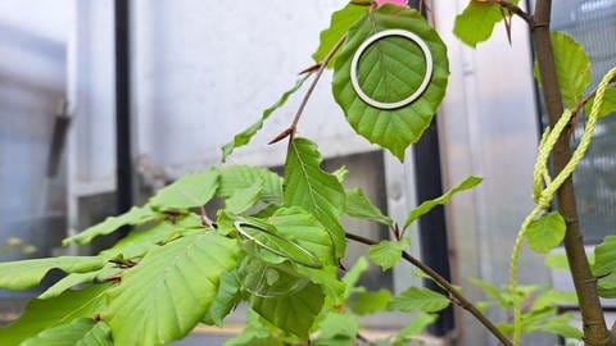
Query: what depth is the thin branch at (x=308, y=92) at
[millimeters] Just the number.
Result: 302
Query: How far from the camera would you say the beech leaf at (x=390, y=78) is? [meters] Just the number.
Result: 0.288
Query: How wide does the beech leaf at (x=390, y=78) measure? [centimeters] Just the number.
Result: 4.9
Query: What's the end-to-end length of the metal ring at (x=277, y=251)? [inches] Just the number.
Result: 1.5
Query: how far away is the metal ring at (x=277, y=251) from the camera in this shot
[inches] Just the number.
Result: 10.0
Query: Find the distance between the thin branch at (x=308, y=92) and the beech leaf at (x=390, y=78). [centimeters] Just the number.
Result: 3.9
